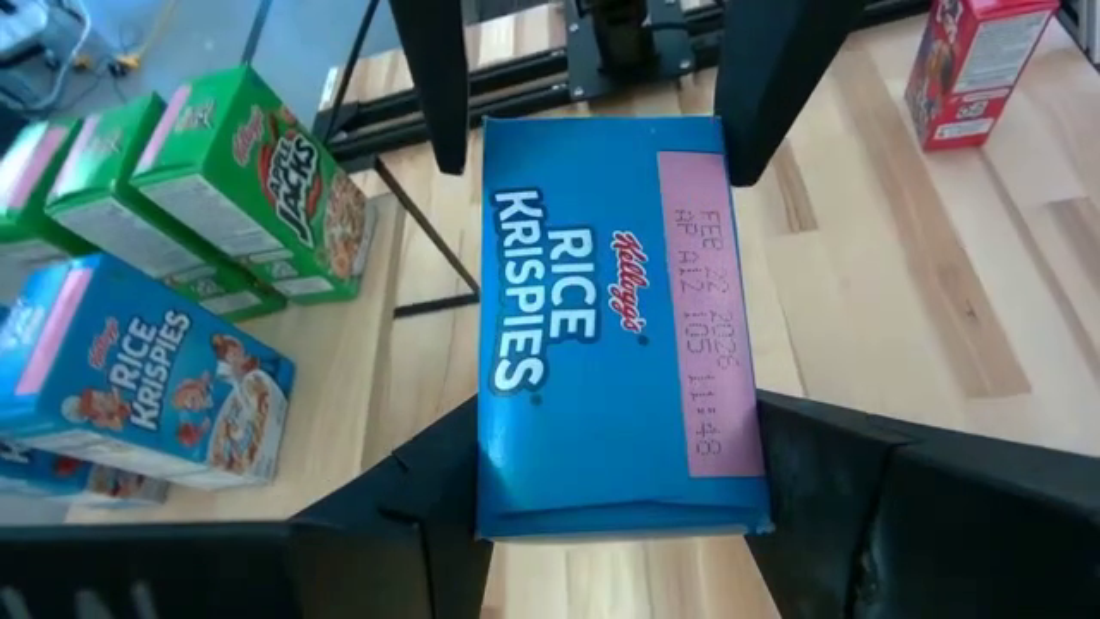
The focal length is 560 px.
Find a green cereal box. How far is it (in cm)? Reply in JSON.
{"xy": [238, 172], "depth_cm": 26.4}
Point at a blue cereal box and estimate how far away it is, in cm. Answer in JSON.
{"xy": [621, 430], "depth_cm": 8.2}
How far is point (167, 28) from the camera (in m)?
3.02
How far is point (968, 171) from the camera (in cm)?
43.0
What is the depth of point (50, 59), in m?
3.11
